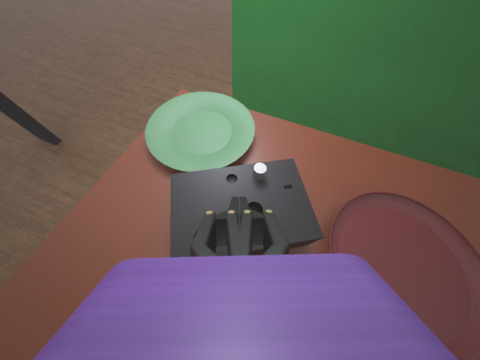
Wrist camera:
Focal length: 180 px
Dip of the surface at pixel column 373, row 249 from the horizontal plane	0 deg
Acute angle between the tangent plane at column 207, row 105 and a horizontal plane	21 deg
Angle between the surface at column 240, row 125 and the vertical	73 deg
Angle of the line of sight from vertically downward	29 deg
